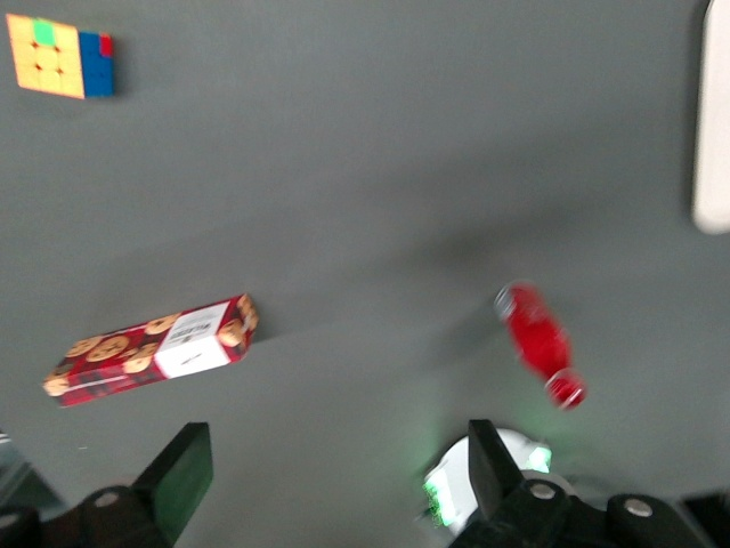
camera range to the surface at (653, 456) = 0.693 m
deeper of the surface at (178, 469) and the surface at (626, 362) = the surface at (626, 362)
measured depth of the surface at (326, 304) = 0.562 m
